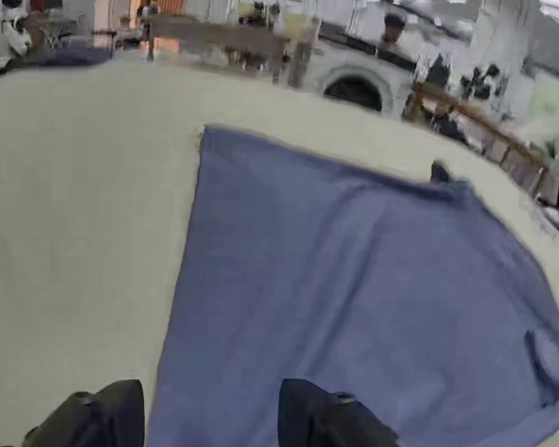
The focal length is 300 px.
The surface at (318, 22) has a depth from the camera of 134 centimetres.
The distance from the camera to the surface at (31, 188) is 24 centimetres.
Out of the surface at (301, 135) and the surface at (45, 149), closest to the camera is the surface at (45, 149).
The range from the camera to the surface at (232, 208) is 32 centimetres.
